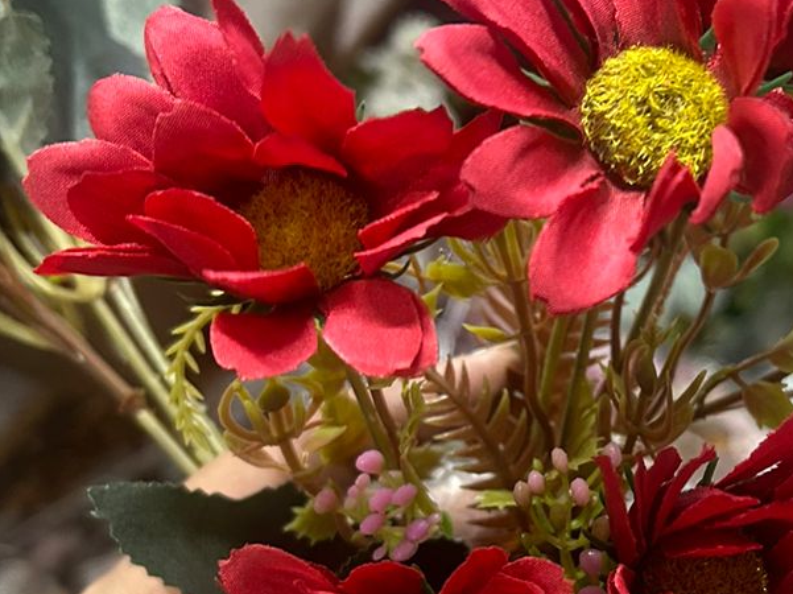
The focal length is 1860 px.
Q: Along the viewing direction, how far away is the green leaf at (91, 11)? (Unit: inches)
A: Roughly 18.0 in.
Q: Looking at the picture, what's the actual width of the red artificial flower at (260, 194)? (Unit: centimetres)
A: Roughly 7.0 cm.
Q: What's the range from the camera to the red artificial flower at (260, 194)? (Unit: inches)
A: Roughly 12.8 in.
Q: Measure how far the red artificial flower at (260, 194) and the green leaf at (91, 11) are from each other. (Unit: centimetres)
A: Roughly 16.0 cm.
